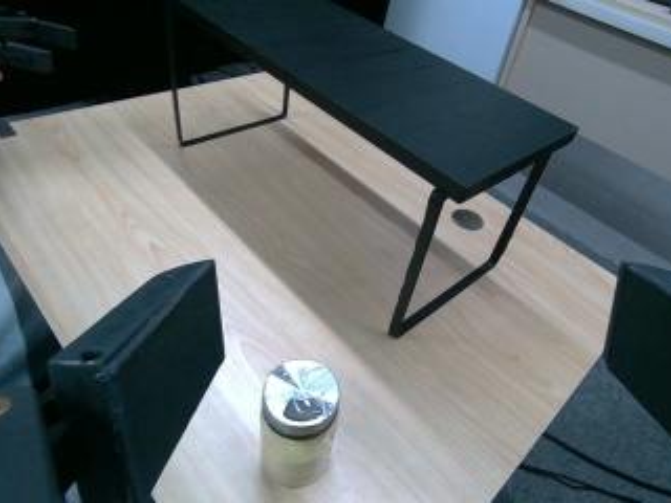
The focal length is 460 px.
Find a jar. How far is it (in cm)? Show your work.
Location: (300, 392)
Edges: (261, 423), (334, 423)
Size in pixels = 334 - 261 = 73 px
True size: about 5.1 cm
Distance = focal length * true size / size in pixels = 460 * 5.1 / 73 = 32.1 cm
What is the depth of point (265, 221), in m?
0.568
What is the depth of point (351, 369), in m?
0.440
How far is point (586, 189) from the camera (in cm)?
198.7
